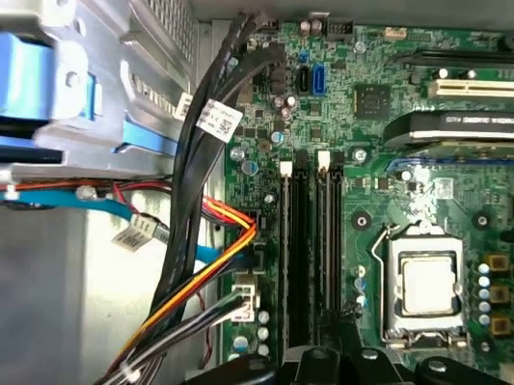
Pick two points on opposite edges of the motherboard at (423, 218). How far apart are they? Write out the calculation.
Real span ≈ 20.4 cm
Edge pixels: (414, 365), (436, 29)
Apparent span = √((436 − 414)² + (365 − 29)²) = 337 px
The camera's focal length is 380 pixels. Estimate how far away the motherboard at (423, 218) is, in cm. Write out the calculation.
Depth = focal length × real span ÷ apparent span = 380 × 20.4 ÷ 337 = 23.0 cm
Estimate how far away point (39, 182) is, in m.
0.157
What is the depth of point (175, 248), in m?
0.162
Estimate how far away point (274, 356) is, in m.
0.209
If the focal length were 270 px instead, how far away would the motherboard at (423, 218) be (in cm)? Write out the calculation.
Depth = focal length × real span ÷ apparent span = 270 × 20.4 ÷ 337 = 16.3 cm
